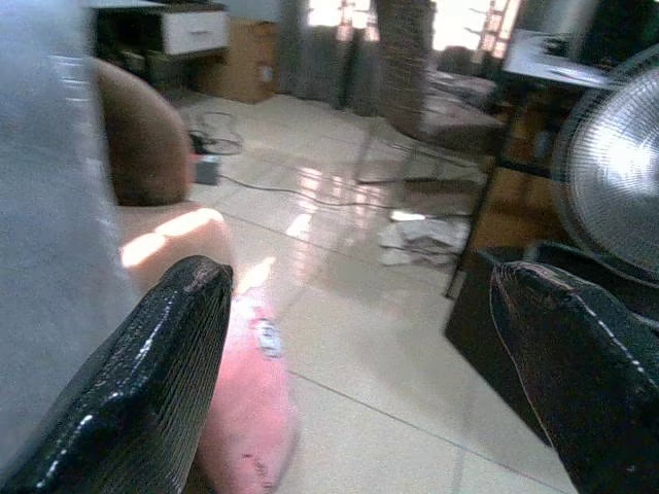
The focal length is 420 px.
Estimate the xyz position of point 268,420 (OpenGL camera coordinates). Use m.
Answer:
(-0.099, -0.284, -0.676)

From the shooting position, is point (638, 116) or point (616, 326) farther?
point (638, 116)

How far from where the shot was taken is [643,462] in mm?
61

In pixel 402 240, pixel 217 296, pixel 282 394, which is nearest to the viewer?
pixel 217 296

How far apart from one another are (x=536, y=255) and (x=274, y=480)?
700mm

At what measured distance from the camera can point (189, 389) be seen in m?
0.07

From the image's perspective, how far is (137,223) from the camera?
0.80 meters

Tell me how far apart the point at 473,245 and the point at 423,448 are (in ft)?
2.09

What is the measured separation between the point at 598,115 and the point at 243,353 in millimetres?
766

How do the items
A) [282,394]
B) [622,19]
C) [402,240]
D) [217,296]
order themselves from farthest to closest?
[402,240], [622,19], [282,394], [217,296]

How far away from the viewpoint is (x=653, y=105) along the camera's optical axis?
729 mm

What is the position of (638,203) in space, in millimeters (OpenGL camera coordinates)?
(561, 77, -752)

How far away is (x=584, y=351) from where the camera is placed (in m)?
0.07

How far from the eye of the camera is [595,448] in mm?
69

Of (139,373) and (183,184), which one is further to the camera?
(183,184)

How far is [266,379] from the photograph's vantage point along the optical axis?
0.67m

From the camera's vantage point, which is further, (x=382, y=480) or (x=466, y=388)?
(x=466, y=388)

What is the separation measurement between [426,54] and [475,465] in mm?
1121

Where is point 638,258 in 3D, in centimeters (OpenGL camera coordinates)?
(57.3, -2.4, -76.9)

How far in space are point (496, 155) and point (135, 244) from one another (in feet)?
2.72

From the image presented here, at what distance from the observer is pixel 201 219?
0.86 meters

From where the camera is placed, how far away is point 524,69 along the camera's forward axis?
951 millimetres

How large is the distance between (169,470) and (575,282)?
0.08 meters
